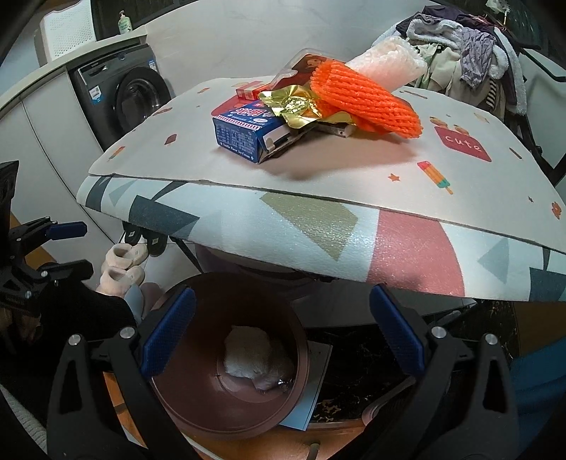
As the crow flies, the surface at x=131, y=263 to the washing machine at pixel x=124, y=92 is 33.1 inches.
As the crow flies, the surface at x=287, y=45 to the pink foam sleeve at pixel x=386, y=65 is 43.0 inches.
As the crow flies, the surface at x=314, y=355 to the surface at x=177, y=61 is 61.9 inches.
As the crow flies, the surface at x=449, y=212 to the surface at x=146, y=109 is 56.4 inches.
In this image, the depth of the pink foam sleeve at pixel x=386, y=65 is roughly 6.3 inches.
